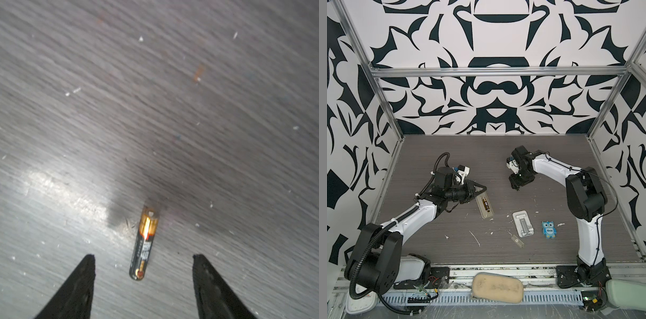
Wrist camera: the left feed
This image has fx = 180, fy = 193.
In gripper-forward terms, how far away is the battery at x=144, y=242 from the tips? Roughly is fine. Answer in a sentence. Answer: Moving straight along its axis, the tool tip reaches the level of the battery at x=144, y=242 after 0.01 metres.
